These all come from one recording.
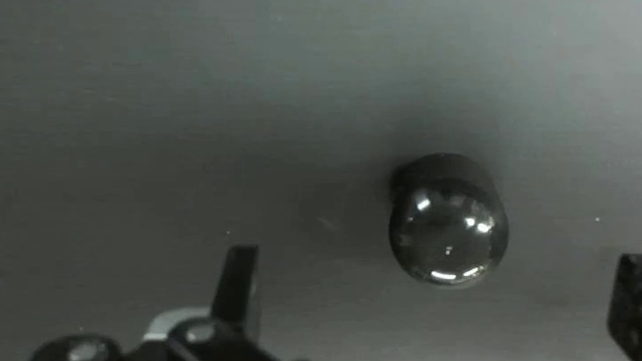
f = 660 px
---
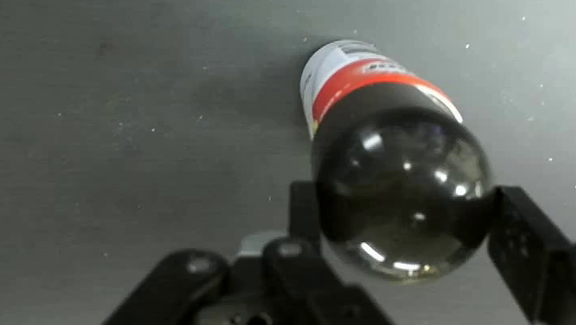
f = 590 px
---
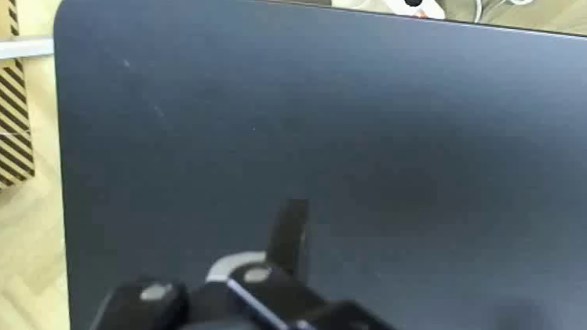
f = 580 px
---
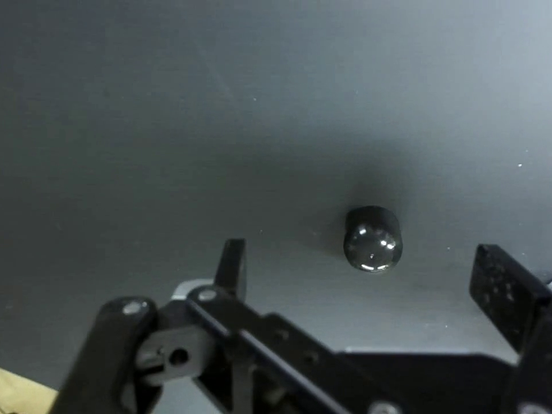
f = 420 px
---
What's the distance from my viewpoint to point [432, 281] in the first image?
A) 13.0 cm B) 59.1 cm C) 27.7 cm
C
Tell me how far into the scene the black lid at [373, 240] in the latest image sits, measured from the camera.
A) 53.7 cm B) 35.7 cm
B
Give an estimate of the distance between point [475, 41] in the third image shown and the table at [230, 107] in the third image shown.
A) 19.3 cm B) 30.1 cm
A
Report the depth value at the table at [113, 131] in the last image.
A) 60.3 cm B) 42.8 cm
B
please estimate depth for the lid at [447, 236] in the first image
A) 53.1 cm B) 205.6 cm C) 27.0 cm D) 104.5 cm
C
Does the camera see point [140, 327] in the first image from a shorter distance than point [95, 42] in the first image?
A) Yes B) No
B
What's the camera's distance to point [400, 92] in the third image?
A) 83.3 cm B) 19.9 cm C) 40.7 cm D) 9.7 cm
C
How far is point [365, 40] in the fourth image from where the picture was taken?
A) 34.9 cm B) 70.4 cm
A
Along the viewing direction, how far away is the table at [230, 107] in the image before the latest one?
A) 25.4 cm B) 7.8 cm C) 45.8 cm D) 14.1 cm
C
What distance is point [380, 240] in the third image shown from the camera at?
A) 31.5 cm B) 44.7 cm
B
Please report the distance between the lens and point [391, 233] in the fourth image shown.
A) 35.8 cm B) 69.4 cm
A
